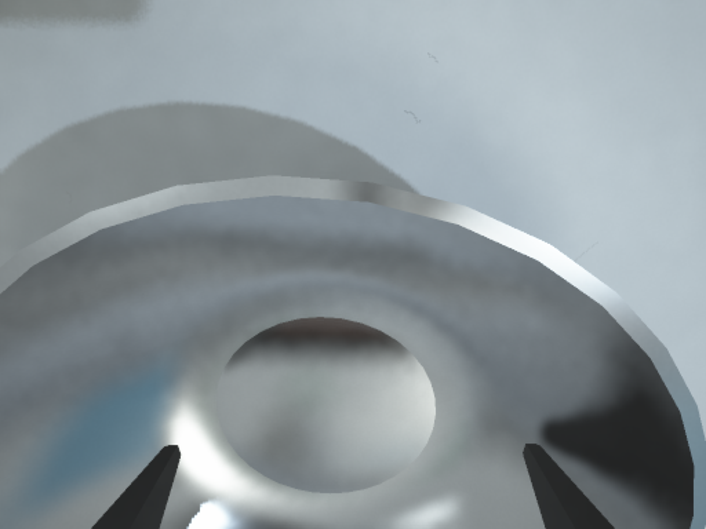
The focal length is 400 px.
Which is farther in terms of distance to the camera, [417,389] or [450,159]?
[417,389]

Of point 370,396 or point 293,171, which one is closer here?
point 293,171

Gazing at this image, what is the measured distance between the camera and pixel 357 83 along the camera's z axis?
0.329 feet

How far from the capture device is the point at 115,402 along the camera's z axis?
11.6 cm

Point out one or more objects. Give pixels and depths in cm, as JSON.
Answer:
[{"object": "bowl", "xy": [328, 368], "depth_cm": 12.6}]

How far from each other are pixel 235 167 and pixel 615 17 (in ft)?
0.327

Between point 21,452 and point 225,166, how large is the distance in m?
0.089

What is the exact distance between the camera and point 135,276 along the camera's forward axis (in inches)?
3.49

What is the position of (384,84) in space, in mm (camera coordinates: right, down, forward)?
(8, -45, 100)

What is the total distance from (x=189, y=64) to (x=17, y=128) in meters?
0.051

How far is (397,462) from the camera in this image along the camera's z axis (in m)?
0.140

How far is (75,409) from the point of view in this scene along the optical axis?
10.8cm

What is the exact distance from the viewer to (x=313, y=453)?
0.457ft

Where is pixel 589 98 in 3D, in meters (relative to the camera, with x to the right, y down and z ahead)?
(0.059, -0.041, 0.100)

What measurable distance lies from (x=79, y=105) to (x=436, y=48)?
0.092 meters

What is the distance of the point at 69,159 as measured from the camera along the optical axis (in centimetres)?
10.9

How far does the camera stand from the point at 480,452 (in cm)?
13.0

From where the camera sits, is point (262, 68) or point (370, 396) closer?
point (262, 68)
